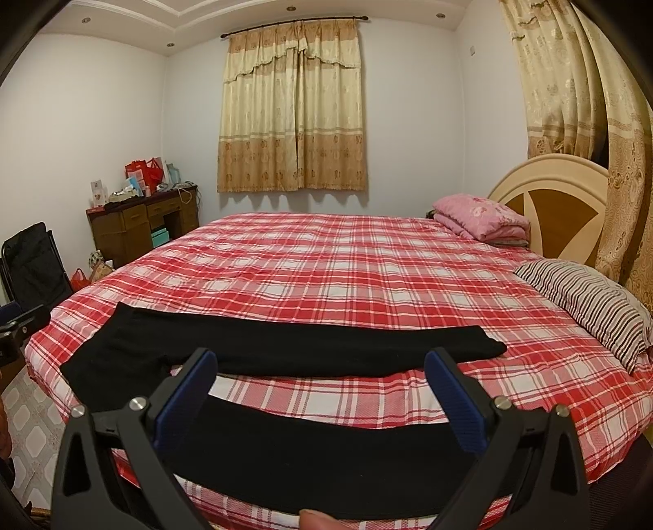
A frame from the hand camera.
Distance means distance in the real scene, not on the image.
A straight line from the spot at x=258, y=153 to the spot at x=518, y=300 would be 2.5 metres long.
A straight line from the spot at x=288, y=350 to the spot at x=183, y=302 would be 0.3 metres long.
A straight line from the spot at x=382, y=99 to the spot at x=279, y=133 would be 1.1 metres long.
